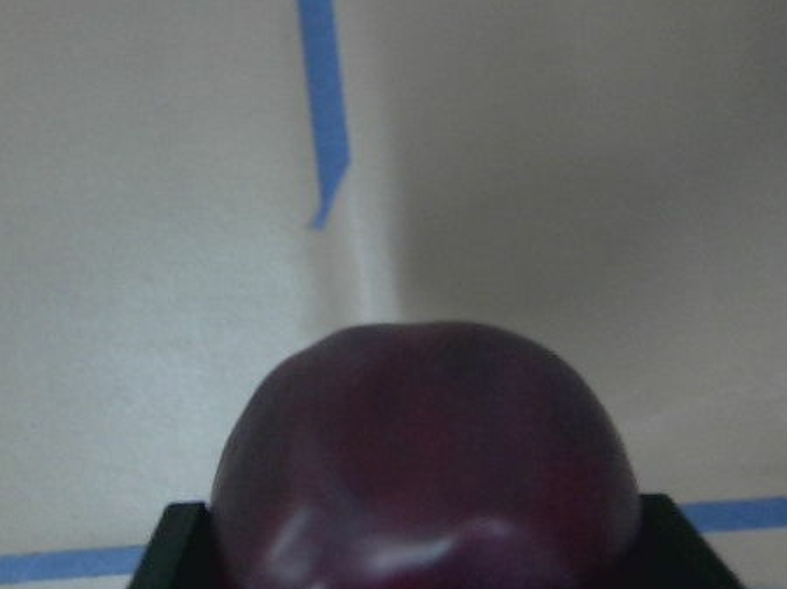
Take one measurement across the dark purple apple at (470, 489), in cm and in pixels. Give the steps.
Real span ≈ 7.2 cm
Opposite edges: (214, 489), (635, 489)
Span in pixels = 635 - 214 = 421 px
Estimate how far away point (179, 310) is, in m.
0.235
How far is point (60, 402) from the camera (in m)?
0.244
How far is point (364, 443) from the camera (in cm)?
12.7
